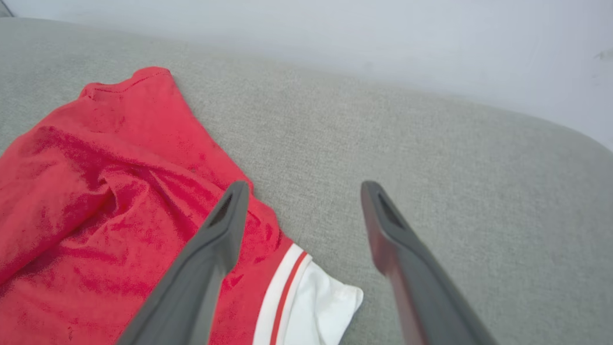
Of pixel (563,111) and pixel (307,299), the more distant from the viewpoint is pixel (563,111).
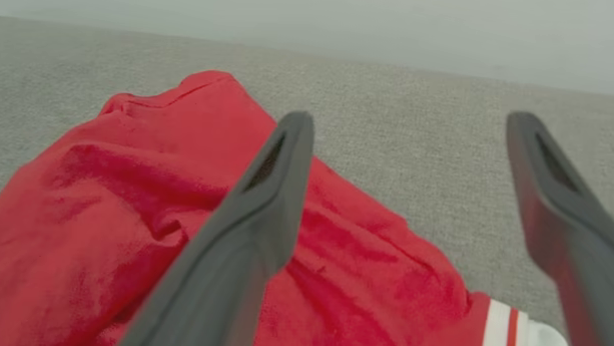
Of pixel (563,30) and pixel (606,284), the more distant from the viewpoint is pixel (563,30).
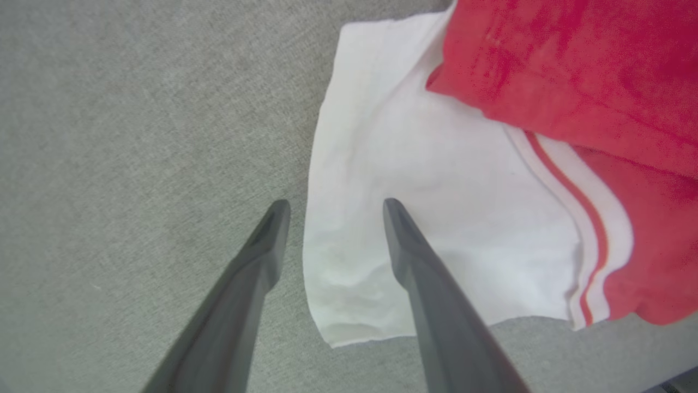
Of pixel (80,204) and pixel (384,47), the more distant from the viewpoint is pixel (80,204).
